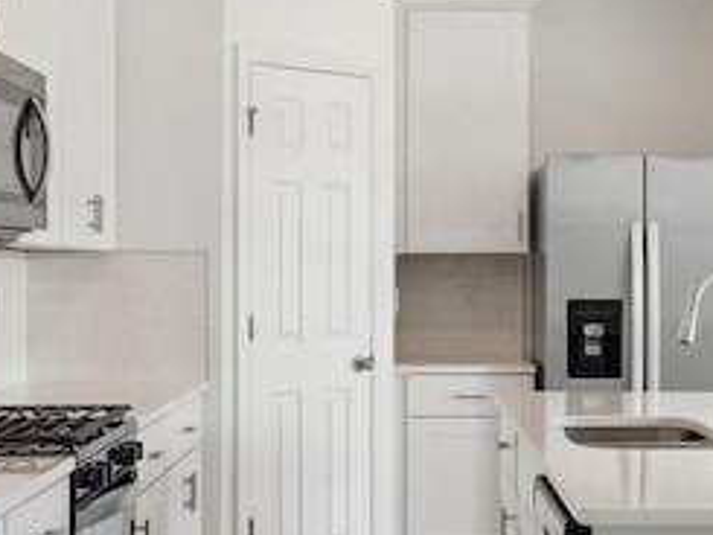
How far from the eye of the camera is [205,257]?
4.55 meters

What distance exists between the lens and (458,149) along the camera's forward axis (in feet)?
17.7

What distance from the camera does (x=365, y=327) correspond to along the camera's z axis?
16.2 ft

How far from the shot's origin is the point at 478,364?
5.23 m

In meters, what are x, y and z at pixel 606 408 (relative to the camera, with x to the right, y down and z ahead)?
(0.69, 0.39, 3.50)

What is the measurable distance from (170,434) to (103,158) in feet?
3.52

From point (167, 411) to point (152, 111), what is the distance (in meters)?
1.29

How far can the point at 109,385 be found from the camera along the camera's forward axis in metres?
4.30

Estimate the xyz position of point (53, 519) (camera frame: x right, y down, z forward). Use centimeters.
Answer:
(-56, 47, 246)

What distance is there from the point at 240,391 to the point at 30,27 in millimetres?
1569

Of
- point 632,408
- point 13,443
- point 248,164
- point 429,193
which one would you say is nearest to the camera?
point 13,443

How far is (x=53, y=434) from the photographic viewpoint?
2.73m

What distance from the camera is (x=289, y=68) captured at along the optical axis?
4.68 m

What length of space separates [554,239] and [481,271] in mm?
720

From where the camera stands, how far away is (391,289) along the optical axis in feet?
16.4

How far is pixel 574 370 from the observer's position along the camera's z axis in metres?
4.97

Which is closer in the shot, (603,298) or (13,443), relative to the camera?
(13,443)

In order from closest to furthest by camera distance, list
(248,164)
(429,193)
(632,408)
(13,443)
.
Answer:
1. (13,443)
2. (632,408)
3. (248,164)
4. (429,193)

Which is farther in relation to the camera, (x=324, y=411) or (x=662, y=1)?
(x=662, y=1)

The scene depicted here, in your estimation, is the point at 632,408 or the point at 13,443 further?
the point at 632,408

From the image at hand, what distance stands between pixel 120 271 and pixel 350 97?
42.3 inches

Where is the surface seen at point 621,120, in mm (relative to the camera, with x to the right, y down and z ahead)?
(1195, -663, 5747)

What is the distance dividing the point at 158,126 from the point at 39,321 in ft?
2.58
